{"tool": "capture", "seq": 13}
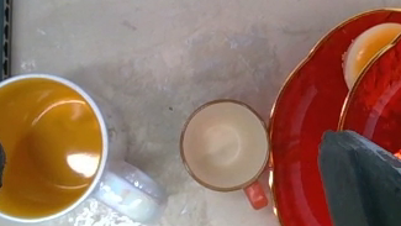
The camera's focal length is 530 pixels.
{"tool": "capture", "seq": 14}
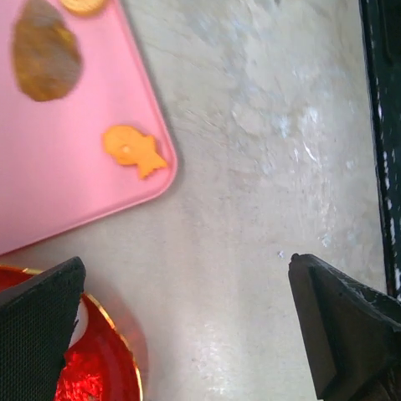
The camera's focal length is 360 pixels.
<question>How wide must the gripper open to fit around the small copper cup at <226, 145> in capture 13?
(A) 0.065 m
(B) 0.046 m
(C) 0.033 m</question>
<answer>A</answer>
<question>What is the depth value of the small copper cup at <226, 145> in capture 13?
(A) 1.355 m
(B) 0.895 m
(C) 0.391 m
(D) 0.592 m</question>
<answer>C</answer>
